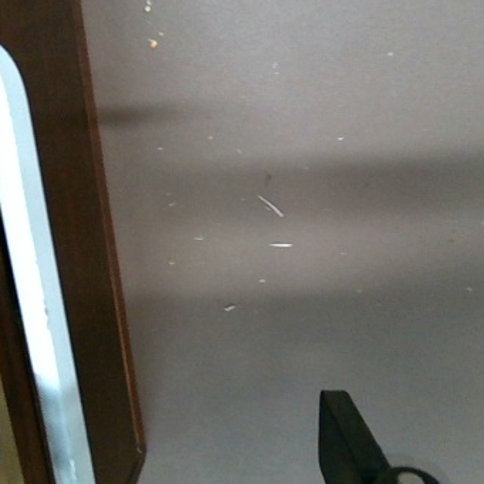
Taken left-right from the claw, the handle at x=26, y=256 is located 0.036m left.
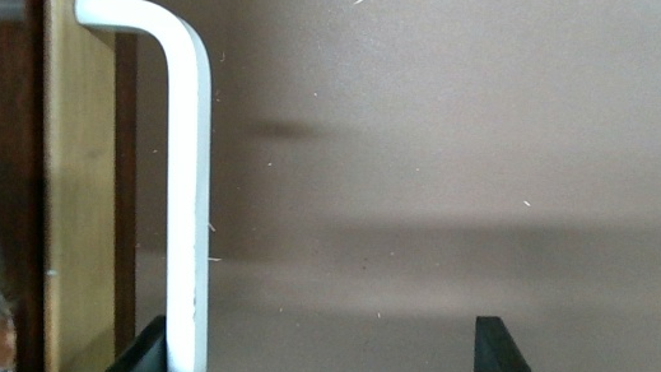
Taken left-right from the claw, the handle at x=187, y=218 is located 0.035m left.
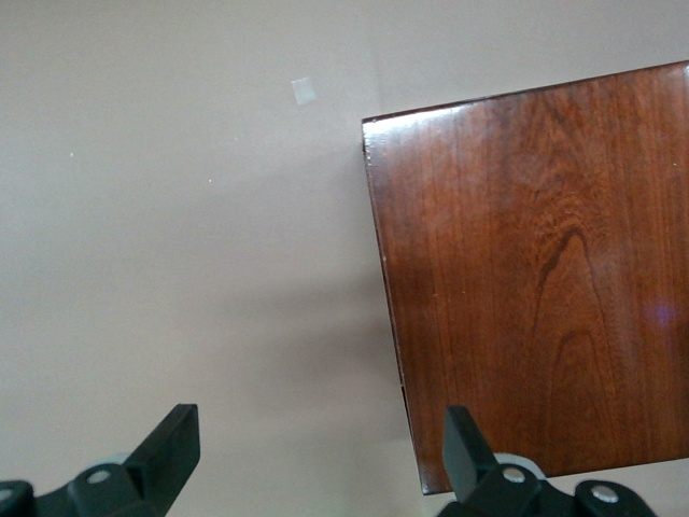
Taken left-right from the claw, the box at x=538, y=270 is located 0.168m right.
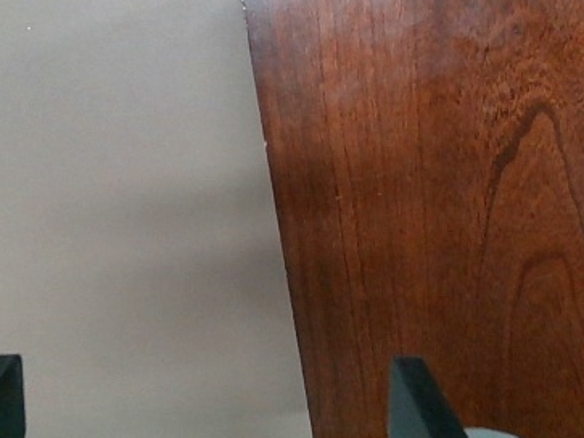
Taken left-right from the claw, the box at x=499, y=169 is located 0.154m right.
